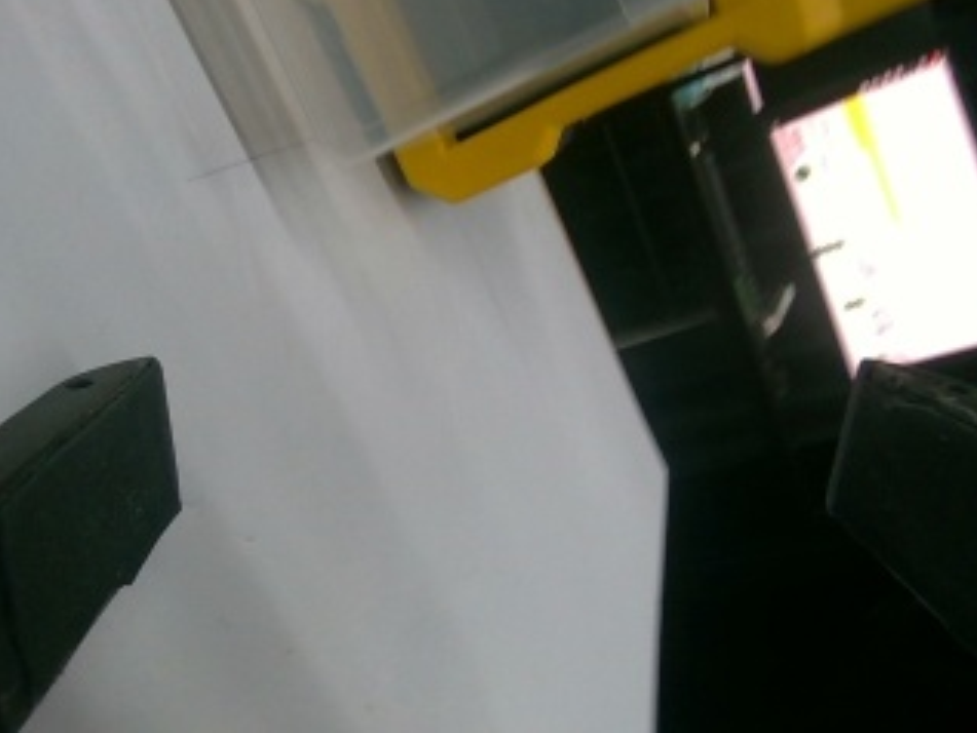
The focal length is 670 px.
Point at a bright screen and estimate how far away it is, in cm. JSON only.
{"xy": [898, 210], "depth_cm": 147.3}
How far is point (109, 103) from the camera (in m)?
0.13
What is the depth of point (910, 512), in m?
0.08
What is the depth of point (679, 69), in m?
0.18
